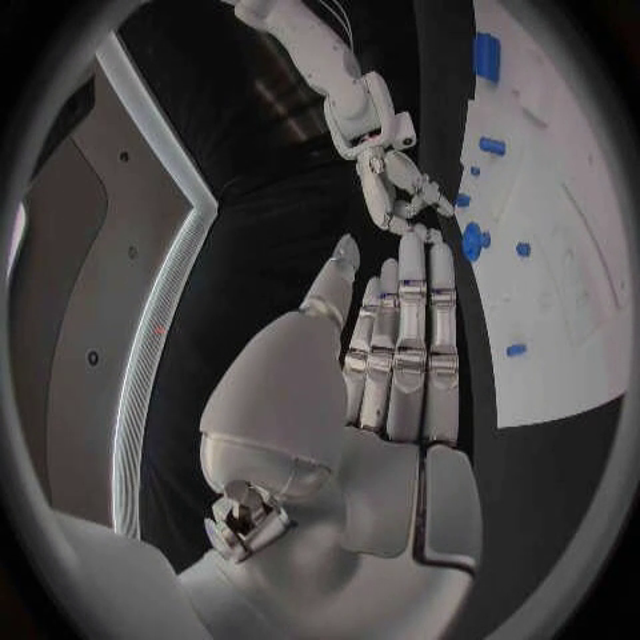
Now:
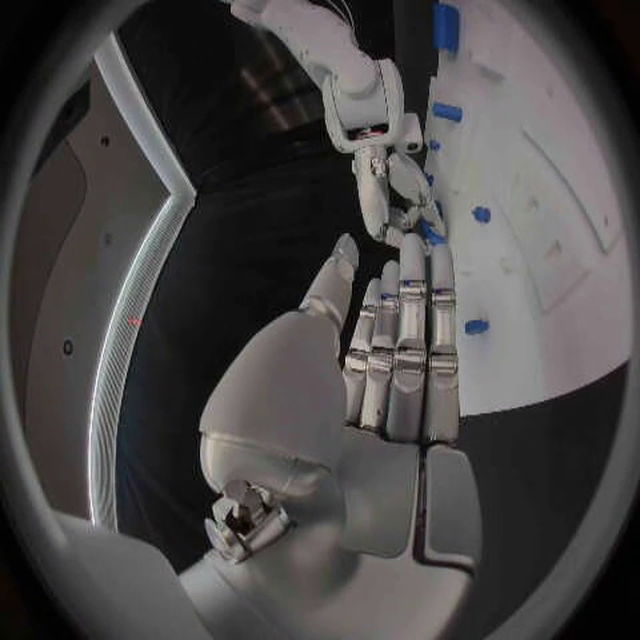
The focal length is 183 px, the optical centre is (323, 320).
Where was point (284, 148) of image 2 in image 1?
[305, 158]
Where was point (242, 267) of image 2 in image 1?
[269, 279]
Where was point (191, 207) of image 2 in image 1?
[213, 219]
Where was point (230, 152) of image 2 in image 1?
[250, 164]
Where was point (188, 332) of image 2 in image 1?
[216, 344]
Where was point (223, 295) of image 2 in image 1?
[251, 307]
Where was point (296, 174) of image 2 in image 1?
[318, 183]
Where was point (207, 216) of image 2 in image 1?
[230, 228]
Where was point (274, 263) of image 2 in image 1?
[301, 274]
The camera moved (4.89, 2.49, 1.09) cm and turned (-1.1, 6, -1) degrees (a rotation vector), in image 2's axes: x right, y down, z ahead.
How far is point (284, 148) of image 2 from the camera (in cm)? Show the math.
Same point in image 1: (305, 158)
Lens distortion: too large to triangulate
Depth ~ 110.3 cm
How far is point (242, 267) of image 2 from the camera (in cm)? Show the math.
Same point in image 1: (269, 279)
Lens distortion: too large to triangulate
Depth ~ 90.7 cm
